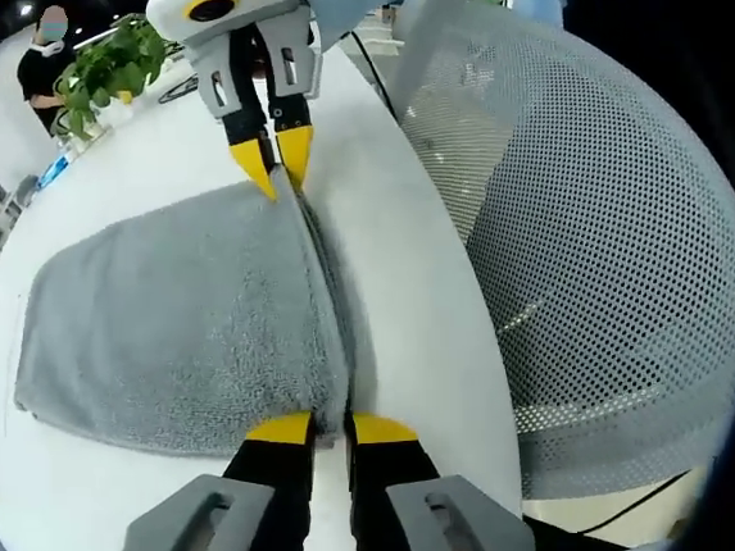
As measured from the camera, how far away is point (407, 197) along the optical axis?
7.63 inches

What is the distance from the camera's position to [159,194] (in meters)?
0.215

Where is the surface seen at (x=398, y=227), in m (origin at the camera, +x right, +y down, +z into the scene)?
(0.021, -0.032, 0.179)

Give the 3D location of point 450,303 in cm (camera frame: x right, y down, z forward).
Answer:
(4.8, 1.5, 15.1)

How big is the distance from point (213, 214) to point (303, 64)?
0.406ft

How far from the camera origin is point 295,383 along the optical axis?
115 mm

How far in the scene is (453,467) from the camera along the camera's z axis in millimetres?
104

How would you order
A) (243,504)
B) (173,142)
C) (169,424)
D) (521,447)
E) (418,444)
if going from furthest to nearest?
(173,142), (521,447), (169,424), (418,444), (243,504)

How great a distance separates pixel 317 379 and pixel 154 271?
0.140m

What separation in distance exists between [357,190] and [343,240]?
49mm

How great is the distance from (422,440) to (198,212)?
0.215 m

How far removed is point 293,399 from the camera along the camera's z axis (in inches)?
4.39

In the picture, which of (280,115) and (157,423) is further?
(280,115)

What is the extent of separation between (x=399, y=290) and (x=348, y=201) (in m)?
0.078

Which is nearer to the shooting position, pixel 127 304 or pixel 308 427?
pixel 308 427

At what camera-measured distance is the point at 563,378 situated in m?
0.118

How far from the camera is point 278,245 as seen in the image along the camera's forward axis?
0.158 metres

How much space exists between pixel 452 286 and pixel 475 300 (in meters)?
0.016

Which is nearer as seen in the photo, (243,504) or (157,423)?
(243,504)

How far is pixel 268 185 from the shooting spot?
167 millimetres

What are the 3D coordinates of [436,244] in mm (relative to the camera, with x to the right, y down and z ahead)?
(45, -20, 172)

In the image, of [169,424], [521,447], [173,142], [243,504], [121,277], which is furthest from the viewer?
[173,142]

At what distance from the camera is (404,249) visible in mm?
169
